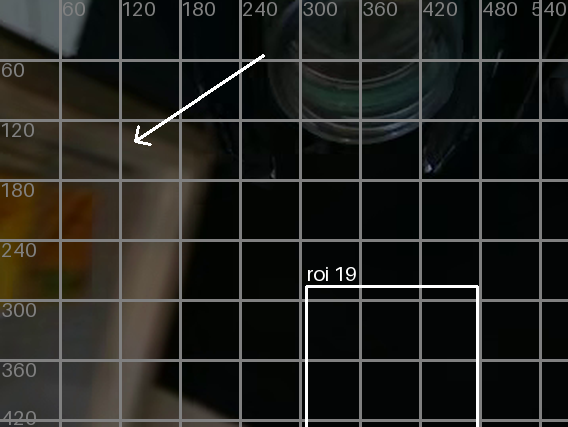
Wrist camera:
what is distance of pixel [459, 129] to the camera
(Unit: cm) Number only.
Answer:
10.0
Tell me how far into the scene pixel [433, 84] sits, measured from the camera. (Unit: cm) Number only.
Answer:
9.8
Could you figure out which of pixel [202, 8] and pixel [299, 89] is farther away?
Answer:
pixel [299, 89]
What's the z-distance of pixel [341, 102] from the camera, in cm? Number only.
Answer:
10.3
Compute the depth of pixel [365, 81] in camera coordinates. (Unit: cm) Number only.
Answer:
10.0
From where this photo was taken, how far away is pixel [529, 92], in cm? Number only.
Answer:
9.0
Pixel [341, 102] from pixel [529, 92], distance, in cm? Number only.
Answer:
2.8
